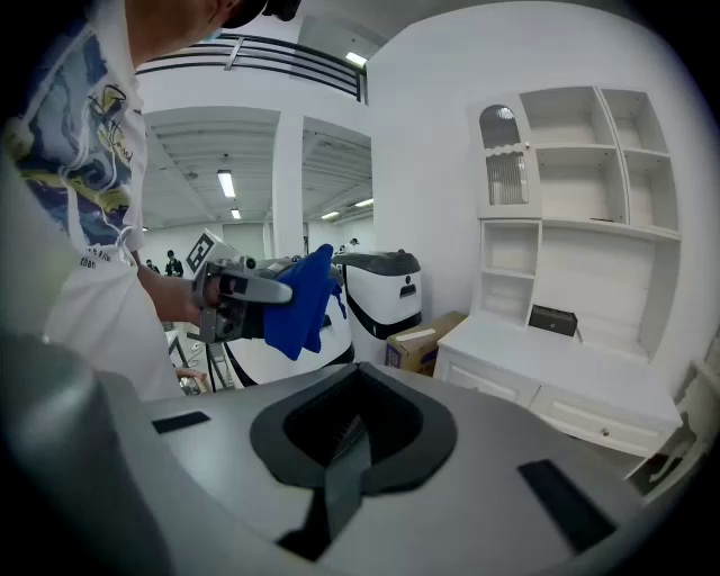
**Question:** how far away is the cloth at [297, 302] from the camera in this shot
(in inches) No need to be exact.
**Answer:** 8 in.

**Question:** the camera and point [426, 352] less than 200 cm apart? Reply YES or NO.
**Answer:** YES.

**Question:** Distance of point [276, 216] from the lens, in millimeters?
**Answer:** 1233 mm.

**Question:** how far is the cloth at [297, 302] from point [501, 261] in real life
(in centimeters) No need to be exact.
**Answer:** 113 cm.

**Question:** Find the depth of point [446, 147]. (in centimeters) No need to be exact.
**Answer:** 97 cm.

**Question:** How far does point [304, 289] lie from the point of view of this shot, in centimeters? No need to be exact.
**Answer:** 20 cm.

